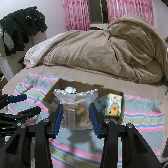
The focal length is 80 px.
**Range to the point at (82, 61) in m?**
0.48m.

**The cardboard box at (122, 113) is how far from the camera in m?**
0.19m.

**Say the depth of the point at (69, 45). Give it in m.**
0.53m.

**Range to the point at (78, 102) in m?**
0.11m.

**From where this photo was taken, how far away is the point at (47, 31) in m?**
1.73m.

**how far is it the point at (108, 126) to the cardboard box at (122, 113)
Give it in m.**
0.15m.

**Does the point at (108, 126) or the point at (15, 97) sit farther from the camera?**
The point at (15, 97).

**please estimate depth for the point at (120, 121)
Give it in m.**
0.18m.

